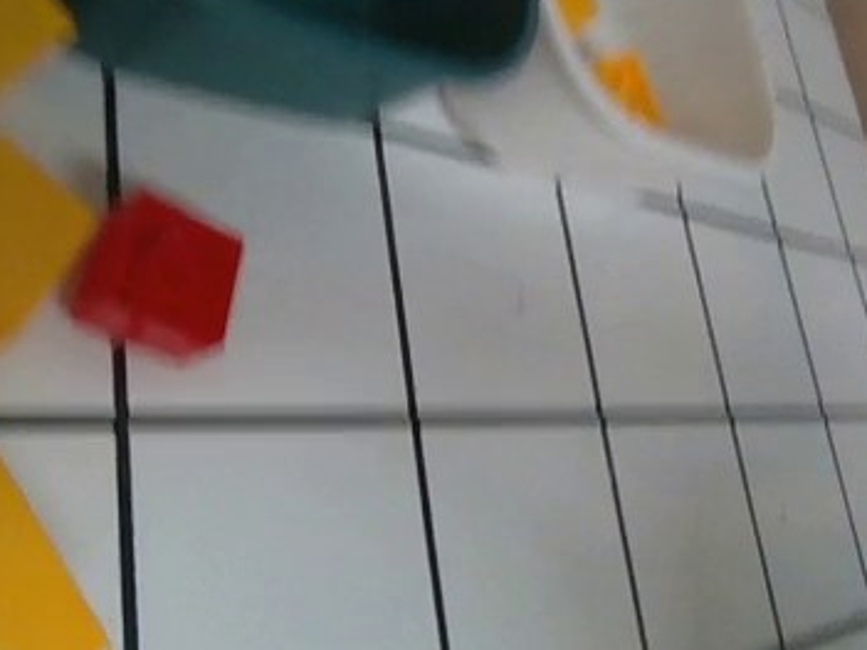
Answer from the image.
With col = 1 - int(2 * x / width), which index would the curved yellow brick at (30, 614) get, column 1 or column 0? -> Column 1
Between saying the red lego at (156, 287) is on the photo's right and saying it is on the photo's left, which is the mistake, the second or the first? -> The first
